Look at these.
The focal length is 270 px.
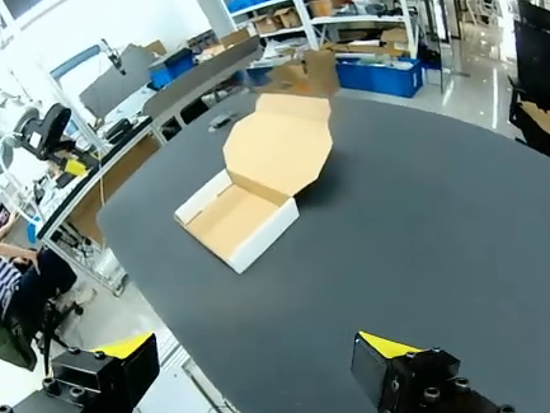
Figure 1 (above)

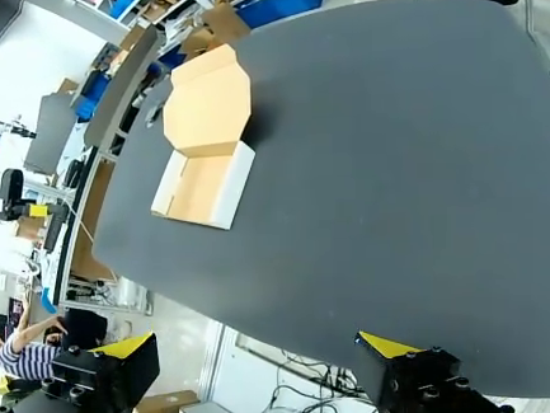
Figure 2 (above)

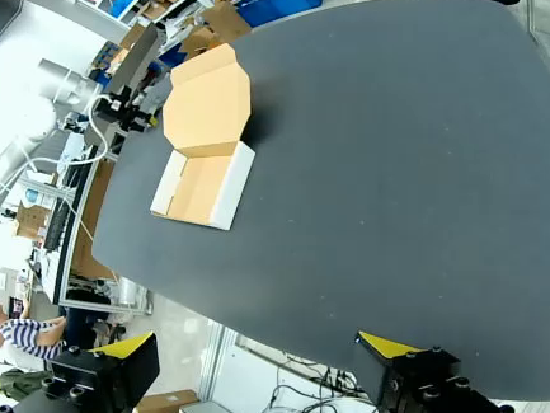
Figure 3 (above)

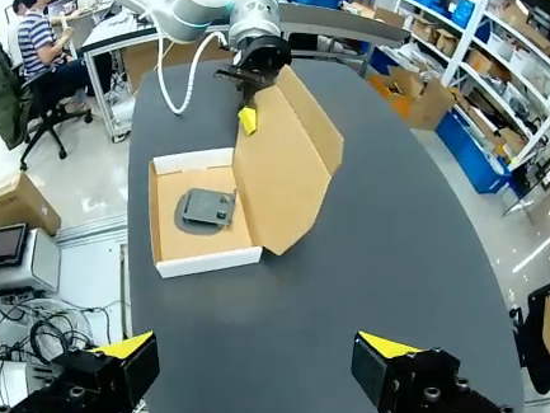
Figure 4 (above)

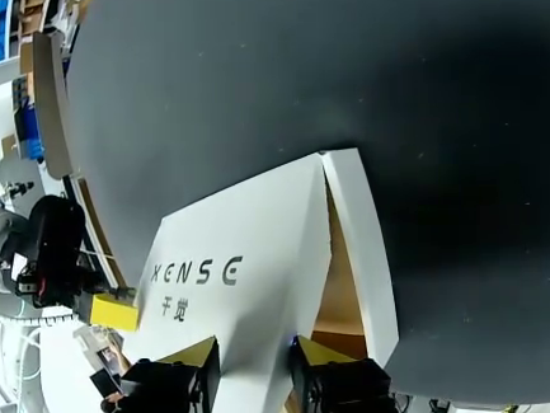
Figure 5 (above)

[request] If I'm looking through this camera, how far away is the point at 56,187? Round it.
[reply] ~177 cm.
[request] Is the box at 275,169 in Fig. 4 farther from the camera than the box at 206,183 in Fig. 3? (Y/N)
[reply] N.
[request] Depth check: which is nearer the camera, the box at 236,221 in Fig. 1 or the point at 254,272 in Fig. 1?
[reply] The point at 254,272 in Fig. 1.
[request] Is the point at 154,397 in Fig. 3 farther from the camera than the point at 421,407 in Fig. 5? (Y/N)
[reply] Y.
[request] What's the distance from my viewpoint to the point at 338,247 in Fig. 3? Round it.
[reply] ~31 cm.
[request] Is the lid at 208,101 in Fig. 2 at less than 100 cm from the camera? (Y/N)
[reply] Y.
